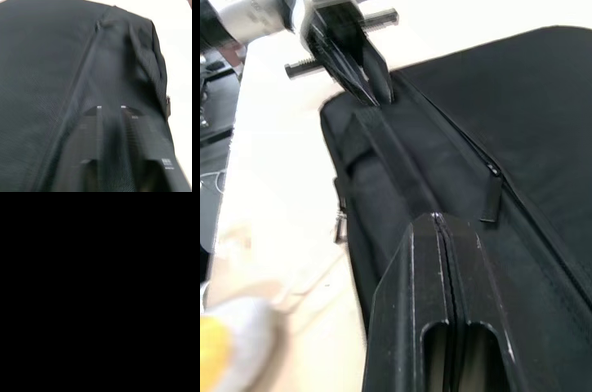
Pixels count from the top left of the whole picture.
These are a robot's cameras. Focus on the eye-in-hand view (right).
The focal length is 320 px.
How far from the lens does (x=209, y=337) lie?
18.1cm

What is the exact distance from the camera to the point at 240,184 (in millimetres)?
334

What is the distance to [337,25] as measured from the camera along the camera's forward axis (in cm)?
28.1

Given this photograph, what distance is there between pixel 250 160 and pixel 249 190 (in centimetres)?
4.4

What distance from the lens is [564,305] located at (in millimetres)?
170

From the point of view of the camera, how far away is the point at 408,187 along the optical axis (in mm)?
231

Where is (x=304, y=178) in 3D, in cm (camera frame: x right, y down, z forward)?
(-8.5, -1.7, 30.6)

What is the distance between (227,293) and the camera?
251mm

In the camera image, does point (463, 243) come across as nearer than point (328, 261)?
Yes

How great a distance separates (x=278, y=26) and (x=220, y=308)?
10.65 inches

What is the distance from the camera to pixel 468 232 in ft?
0.26

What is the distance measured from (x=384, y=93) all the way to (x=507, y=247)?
0.586ft

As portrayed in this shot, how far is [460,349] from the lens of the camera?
6.0cm

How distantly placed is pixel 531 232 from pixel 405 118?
14.7 cm

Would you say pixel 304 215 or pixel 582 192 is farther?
pixel 304 215

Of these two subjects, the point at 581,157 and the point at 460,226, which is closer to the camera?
the point at 460,226

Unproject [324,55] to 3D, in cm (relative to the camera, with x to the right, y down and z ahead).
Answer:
(-6.3, -12.5, 28.6)
